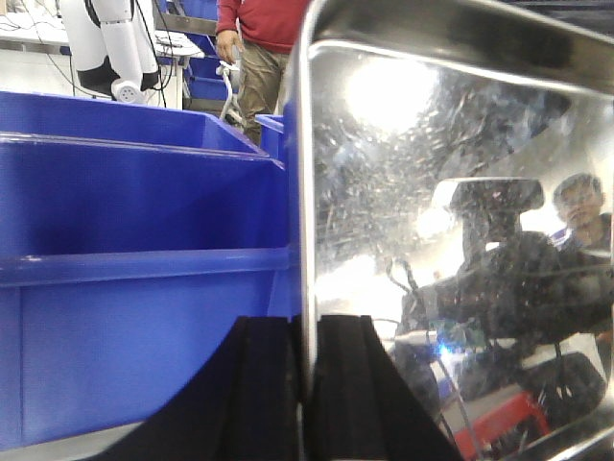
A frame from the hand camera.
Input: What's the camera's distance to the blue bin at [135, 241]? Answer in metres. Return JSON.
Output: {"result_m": 0.646}
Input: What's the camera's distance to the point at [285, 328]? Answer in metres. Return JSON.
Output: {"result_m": 0.111}
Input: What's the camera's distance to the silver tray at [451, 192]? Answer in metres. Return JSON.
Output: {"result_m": 0.201}
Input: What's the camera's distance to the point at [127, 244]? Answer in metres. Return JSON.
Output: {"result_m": 0.642}
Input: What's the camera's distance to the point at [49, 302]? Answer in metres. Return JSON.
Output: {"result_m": 0.336}
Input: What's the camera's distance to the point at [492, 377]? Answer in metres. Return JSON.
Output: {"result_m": 0.212}
